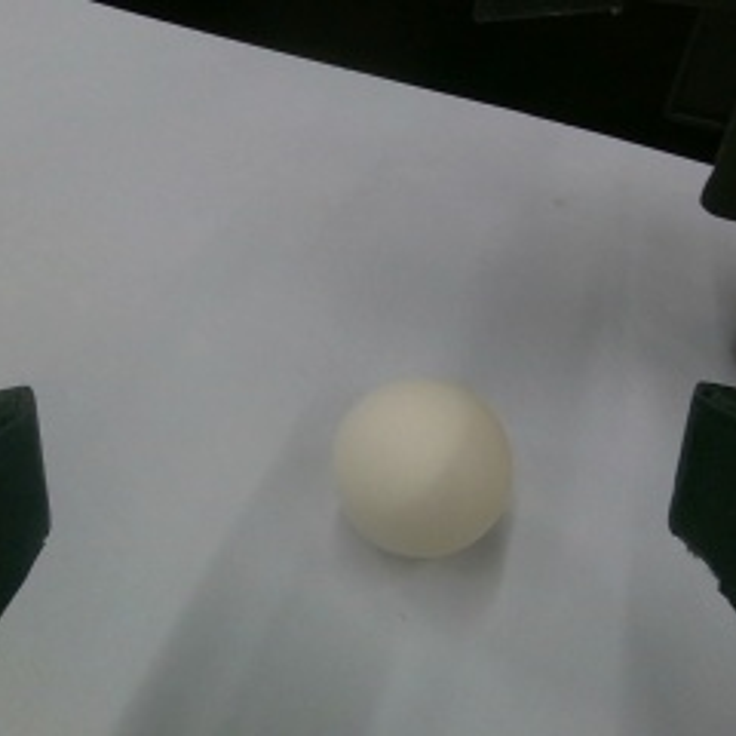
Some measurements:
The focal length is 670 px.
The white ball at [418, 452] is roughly 38 millimetres across.
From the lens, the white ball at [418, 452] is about 137 millimetres away.
